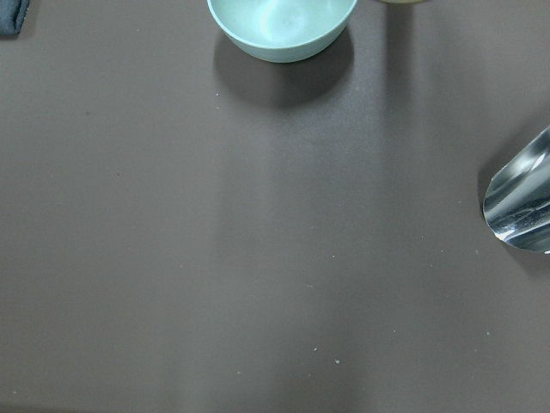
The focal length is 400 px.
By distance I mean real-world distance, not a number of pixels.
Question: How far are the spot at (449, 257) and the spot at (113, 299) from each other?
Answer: 28.7cm

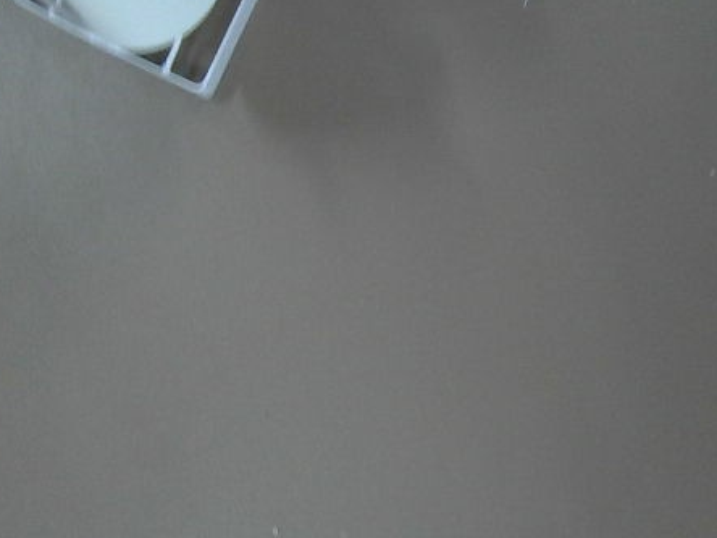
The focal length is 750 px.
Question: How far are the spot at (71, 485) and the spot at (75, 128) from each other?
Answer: 20.2cm

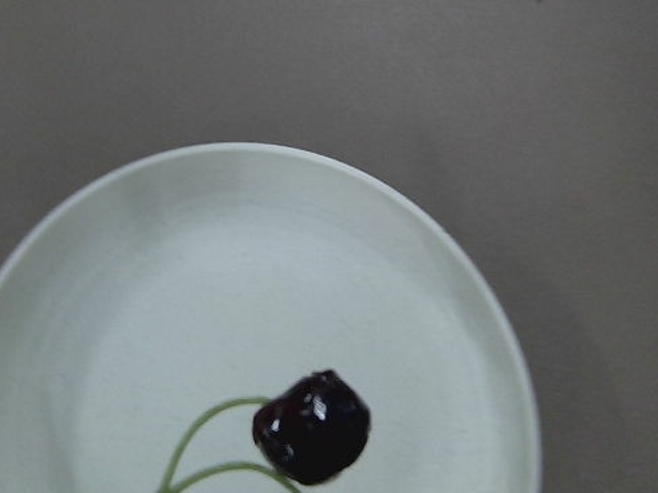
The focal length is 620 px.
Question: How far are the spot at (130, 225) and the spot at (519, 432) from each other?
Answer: 15.7cm

